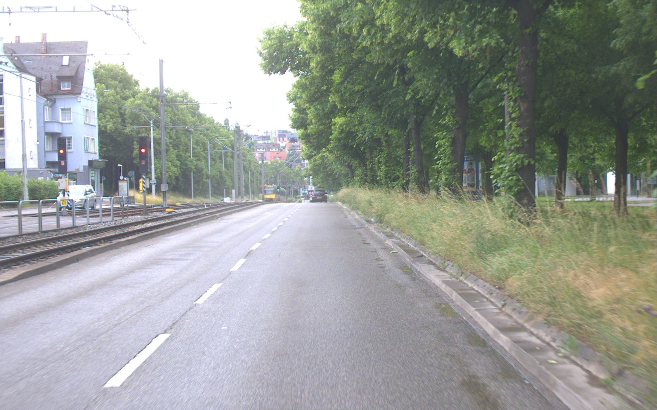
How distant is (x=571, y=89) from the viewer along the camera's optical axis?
108ft

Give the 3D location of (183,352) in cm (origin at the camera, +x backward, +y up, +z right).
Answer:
(-1035, -133, -126)

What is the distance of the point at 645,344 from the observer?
21.6 ft

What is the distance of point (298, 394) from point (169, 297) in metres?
7.64

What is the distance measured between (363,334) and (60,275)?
973cm

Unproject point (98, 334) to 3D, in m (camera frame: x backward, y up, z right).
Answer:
(-11.65, -1.32, -2.27)

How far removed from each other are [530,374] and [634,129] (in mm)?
31974

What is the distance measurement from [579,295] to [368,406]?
10.4 ft

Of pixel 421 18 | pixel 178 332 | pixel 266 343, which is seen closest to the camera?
pixel 266 343

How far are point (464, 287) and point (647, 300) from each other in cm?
826

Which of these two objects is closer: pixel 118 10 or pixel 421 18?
pixel 421 18

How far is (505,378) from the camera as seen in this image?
8.95 meters

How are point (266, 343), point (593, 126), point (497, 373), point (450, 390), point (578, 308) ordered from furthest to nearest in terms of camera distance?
point (593, 126) → point (266, 343) → point (578, 308) → point (497, 373) → point (450, 390)

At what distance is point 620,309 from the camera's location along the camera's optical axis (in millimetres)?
7900

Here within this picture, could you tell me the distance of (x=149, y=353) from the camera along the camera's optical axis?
33.4 feet

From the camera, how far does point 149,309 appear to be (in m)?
14.0

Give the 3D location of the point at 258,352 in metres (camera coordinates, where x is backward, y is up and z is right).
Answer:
(-10.33, -1.33, -0.60)

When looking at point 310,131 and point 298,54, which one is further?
point 310,131

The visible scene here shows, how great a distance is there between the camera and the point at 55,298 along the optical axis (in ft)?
50.3

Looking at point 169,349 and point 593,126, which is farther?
point 593,126

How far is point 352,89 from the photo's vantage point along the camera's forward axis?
4191 centimetres

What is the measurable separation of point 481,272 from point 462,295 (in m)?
1.27

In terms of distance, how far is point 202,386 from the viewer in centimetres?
858
